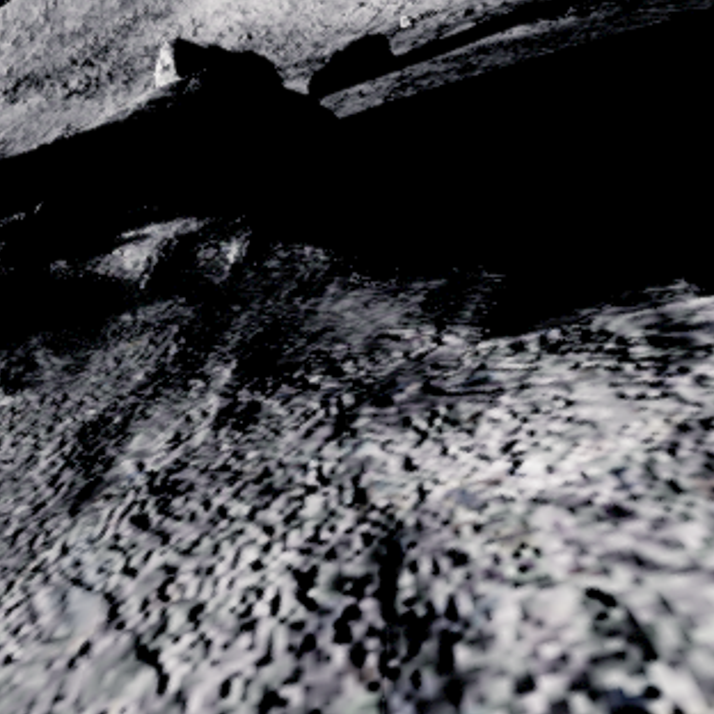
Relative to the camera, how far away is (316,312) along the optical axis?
103 inches

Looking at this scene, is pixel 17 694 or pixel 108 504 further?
pixel 108 504

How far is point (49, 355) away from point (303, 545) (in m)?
1.87

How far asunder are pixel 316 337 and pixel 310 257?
955 millimetres

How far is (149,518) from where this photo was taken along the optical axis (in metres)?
1.67

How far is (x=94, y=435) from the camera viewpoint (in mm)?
2159

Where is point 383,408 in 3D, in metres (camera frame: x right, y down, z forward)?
(0.05, 0.12, 1.86)

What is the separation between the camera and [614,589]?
44.9 inches

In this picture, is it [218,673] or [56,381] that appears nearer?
[218,673]

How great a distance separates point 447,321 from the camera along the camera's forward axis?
2.29m

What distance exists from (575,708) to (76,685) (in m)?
0.80

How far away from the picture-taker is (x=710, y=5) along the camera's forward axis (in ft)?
42.1

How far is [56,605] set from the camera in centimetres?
148

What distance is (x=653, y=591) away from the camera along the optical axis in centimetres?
112

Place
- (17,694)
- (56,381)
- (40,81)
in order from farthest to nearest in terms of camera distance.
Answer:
(40,81) > (56,381) > (17,694)

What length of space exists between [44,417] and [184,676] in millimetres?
1397

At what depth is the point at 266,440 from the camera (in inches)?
73.0

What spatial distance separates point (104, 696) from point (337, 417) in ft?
2.78

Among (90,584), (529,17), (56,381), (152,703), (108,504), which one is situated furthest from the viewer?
(529,17)

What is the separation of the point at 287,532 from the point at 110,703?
44 centimetres

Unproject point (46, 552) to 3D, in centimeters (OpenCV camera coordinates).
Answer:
(-73, 46, 166)

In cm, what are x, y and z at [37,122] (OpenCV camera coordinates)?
(-2508, -1842, 5244)

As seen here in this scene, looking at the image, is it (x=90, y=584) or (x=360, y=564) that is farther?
(x=90, y=584)
